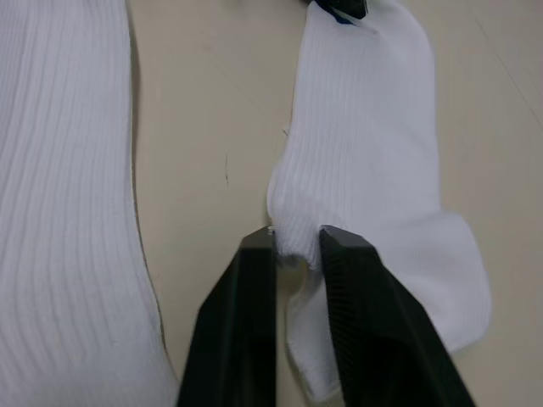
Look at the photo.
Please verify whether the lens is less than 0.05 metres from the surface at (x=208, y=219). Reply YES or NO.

NO

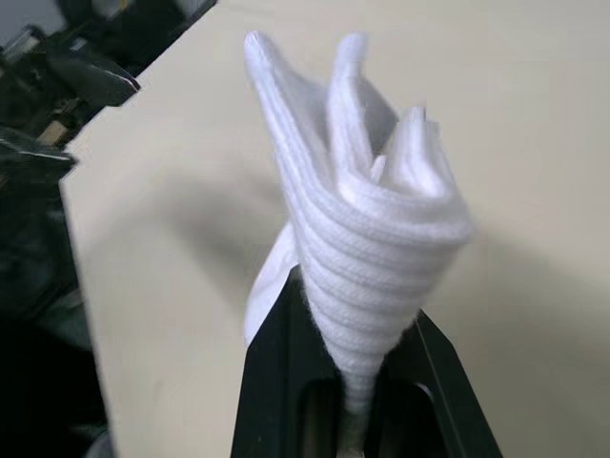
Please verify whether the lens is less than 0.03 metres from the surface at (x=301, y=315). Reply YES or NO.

NO

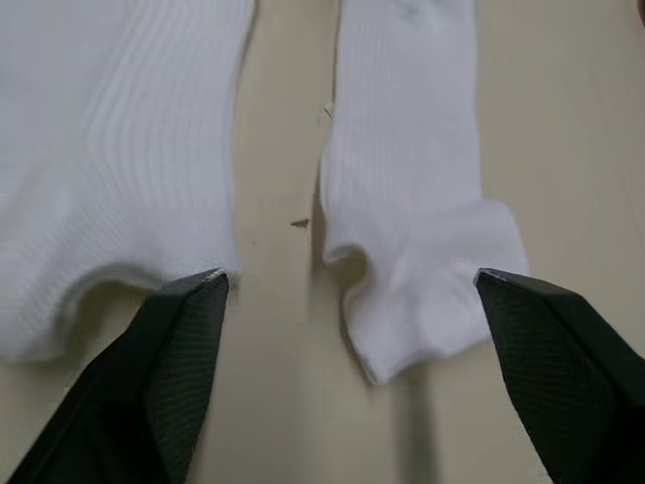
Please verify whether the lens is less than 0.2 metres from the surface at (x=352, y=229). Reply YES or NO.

YES

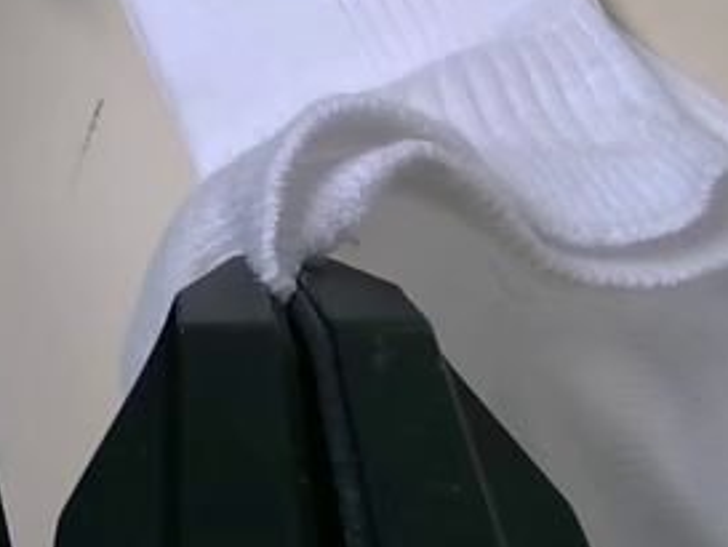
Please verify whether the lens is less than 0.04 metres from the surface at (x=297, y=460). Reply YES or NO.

NO

